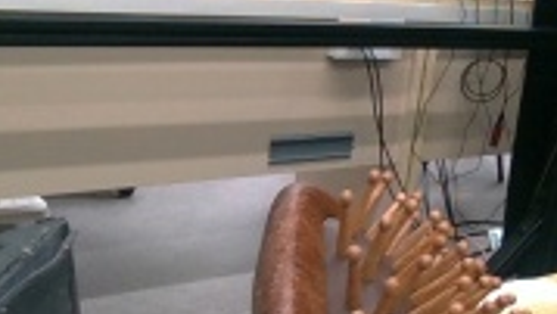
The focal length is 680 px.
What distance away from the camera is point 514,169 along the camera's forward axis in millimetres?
1416

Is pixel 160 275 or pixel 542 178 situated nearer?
pixel 542 178

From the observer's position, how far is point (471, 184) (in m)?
1.980

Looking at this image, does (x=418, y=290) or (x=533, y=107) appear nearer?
(x=418, y=290)

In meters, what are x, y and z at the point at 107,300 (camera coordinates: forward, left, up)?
(1.552, 0.385, -0.327)

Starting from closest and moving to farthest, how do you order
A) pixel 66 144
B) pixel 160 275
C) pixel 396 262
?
1. pixel 396 262
2. pixel 66 144
3. pixel 160 275

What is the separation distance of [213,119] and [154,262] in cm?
49.6

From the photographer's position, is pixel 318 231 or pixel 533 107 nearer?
pixel 318 231

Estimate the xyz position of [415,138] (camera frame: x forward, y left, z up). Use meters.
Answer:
(1.621, -0.334, 0.044)

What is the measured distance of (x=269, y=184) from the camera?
225.9cm

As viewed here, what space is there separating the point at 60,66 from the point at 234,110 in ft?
1.147

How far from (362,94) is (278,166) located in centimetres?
24.7

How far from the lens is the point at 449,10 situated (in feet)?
4.955

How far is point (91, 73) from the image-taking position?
129.0cm

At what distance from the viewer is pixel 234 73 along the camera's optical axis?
4.570ft

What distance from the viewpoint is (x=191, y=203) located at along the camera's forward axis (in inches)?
81.87

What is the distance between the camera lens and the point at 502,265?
1447 mm

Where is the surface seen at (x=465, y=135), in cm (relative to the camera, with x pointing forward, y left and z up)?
(167.8, -47.3, 5.4)

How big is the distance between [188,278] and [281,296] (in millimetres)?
1591

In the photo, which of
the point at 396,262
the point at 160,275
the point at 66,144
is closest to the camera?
the point at 396,262

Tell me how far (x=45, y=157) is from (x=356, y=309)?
128.3 cm

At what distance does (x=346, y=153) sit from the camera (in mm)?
1573

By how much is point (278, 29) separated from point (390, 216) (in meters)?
0.964
